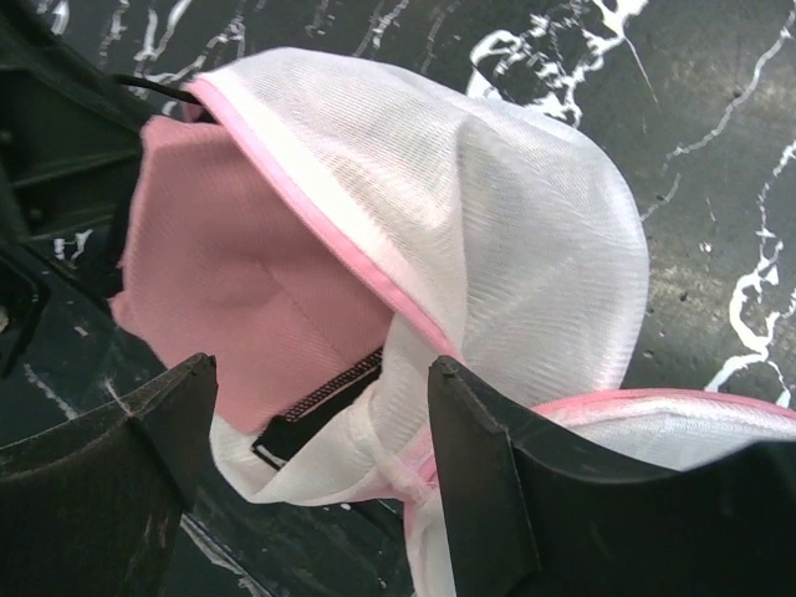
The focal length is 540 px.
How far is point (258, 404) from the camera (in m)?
0.235
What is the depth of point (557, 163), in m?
0.173
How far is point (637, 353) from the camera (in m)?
0.212
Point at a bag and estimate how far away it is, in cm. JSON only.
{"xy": [387, 224], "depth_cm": 15.6}
